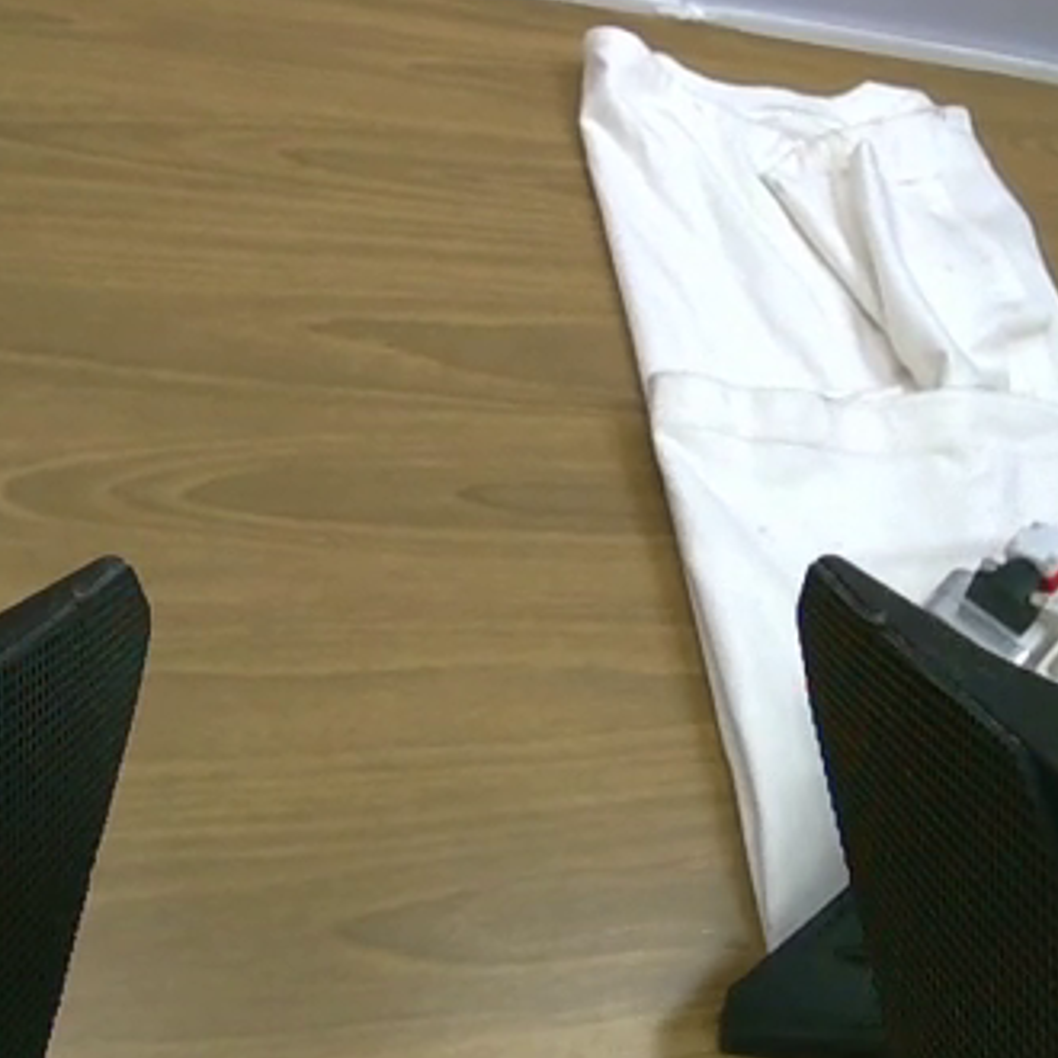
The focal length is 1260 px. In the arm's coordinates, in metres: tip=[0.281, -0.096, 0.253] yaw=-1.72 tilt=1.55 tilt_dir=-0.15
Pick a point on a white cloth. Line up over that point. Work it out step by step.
White cloth: pixel (876, 392)
Going straight down, the gripper lands at: (235, 1051)
Offset right in the image ~ 0.227 m
Offset up in the image ~ 0.266 m
Image right, in the arm's axes = (cos(yaw), sin(yaw)) = (cos(-1.72), sin(-1.72)) = (-0.149, -0.989)
Image up, in the arm's axes = (-sin(yaw), cos(yaw)) = (0.989, -0.149)
Move = offset right * image right + offset up * image up = 0.227 * (-0.149, -0.989) + 0.266 * (0.989, -0.149) = (0.229, -0.264) m
New position = tip + move = (0.281, -0.096) + (0.229, -0.264) = (0.510, -0.360) m
Length of the move = sqrt(0.229**2 + (-0.264)**2) = 0.349 m
Lined up before moving (within 0.02 m)? 0.349 >= 0.02, so no
